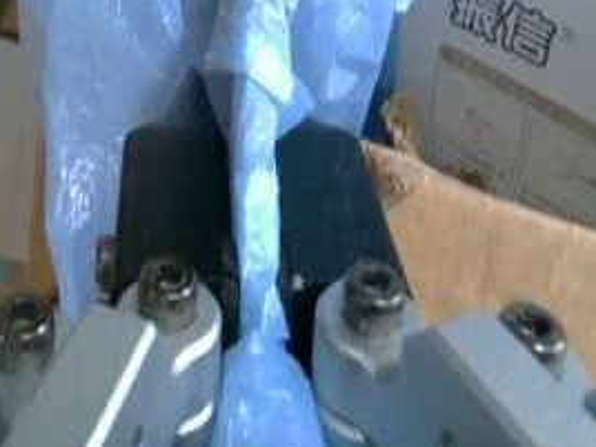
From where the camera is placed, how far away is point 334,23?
13.7cm

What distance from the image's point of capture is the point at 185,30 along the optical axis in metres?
0.127

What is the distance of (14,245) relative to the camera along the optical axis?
87.1 centimetres

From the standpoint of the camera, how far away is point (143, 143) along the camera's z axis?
0.115 metres

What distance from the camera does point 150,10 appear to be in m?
0.127

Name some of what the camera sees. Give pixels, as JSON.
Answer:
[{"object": "light-blue bag liner", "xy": [256, 214]}]

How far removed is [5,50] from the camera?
94.8 centimetres
